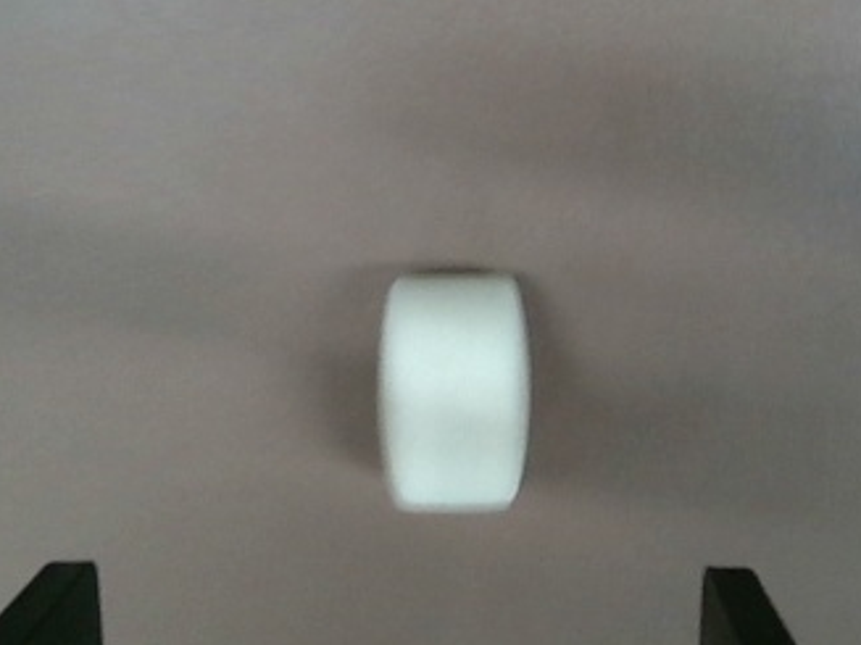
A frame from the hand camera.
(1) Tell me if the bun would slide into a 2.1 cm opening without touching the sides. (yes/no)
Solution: No
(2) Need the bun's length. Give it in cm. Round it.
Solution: 6
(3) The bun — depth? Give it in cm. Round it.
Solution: 25
